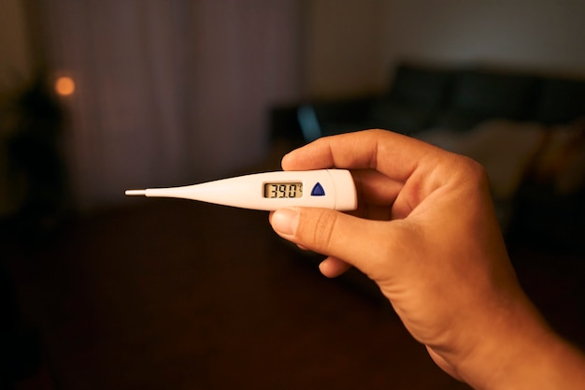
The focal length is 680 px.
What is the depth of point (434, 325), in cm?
35.3
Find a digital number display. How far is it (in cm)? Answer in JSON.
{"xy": [283, 190], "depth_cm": 37.8}
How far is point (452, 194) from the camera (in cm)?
35.8
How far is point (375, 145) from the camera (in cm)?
40.2
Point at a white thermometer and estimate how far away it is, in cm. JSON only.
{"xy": [270, 190], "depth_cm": 37.6}
